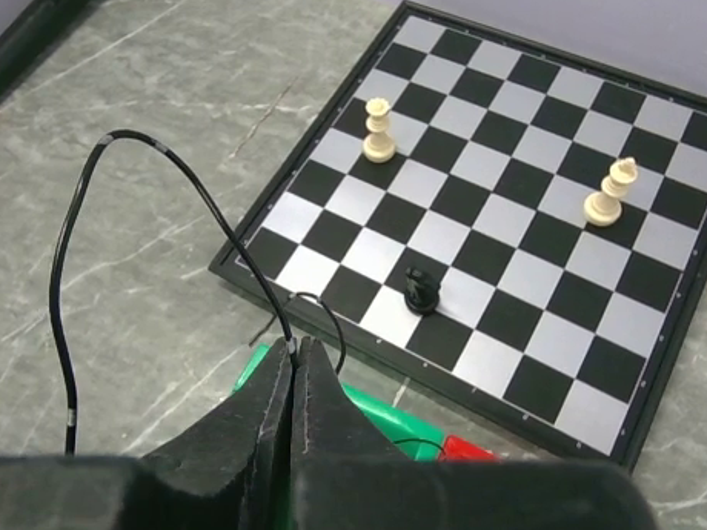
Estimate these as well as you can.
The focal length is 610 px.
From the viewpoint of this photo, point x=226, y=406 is 9.8 centimetres away.
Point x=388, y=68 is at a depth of 52.9 centimetres.
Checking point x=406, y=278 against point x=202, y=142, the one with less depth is point x=406, y=278.
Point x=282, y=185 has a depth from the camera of 48.2 centimetres.
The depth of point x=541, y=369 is 40.3 centimetres.
